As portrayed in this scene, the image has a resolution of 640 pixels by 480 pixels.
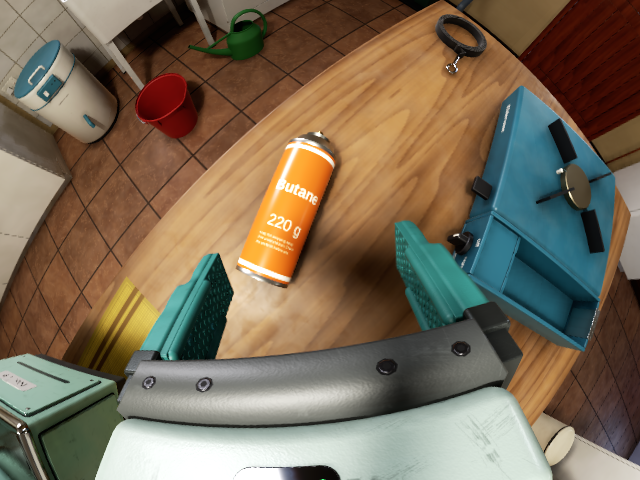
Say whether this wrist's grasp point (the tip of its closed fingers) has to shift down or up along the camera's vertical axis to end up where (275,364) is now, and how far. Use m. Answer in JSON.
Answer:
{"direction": "down", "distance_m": 0.019}

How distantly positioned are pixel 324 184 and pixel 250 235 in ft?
0.336

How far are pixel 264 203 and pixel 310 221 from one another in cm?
5.6

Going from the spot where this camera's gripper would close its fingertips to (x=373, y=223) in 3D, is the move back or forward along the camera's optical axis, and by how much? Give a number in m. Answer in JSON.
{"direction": "forward", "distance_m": 0.212}

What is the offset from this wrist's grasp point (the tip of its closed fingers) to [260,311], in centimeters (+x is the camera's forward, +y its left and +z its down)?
(19.3, 6.9, 7.9)

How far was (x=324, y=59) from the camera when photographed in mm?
1387

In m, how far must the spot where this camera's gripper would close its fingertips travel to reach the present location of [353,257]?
0.211

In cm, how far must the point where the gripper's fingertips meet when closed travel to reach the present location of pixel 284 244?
14.8

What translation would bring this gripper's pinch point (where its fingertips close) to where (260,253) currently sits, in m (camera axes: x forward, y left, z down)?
(0.139, 0.056, 0.003)

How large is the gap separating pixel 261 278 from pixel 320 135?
182 millimetres

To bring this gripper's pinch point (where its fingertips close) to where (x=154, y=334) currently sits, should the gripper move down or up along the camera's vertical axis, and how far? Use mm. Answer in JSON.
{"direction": "down", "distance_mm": 25}

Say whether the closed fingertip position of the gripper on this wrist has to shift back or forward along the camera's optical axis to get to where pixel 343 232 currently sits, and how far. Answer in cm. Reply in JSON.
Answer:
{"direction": "forward", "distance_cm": 20.9}

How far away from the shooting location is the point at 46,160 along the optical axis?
3.384ft

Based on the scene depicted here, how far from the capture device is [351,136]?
0.378 meters

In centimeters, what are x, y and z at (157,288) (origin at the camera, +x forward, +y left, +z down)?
(34.3, 22.3, 6.7)

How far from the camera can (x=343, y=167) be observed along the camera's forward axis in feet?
1.221

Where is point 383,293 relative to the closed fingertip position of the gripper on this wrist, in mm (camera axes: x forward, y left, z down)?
(201, -88, 58)

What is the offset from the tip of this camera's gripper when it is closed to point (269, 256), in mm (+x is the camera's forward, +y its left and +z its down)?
(139, 47, 6)

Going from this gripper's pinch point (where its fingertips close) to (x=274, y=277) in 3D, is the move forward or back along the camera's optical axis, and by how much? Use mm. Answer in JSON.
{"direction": "forward", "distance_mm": 141}

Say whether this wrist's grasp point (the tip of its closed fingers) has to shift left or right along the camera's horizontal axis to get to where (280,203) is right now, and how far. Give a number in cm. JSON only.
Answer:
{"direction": "left", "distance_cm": 3.6}
